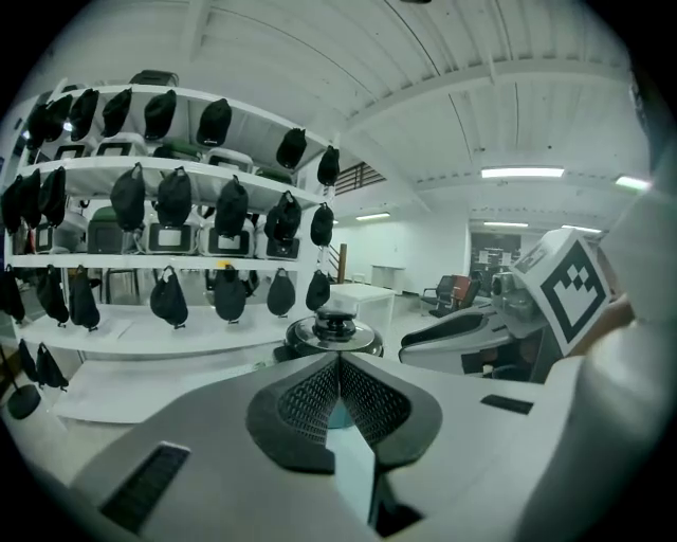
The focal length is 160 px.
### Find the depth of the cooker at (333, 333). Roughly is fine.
0.4 m.

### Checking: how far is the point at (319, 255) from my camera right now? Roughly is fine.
1.1 m.

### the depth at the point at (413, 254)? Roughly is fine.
4.2 m.

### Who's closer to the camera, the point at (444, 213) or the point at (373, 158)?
The point at (373, 158).

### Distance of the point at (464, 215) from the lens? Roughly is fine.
3.3 m.

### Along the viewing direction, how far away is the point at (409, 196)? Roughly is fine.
3.4 m.

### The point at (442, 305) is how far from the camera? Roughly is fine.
2.8 m.

